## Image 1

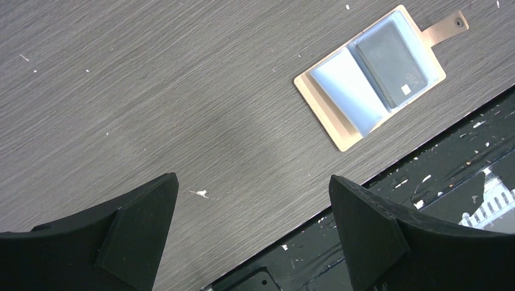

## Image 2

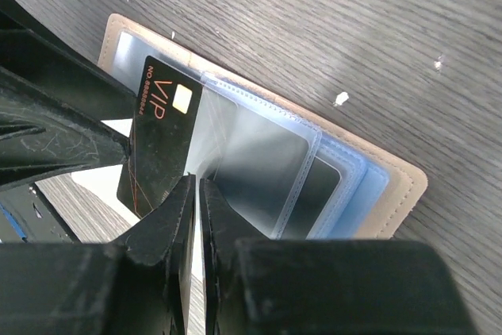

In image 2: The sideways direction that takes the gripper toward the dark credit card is left.
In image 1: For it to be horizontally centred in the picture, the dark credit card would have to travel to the left.
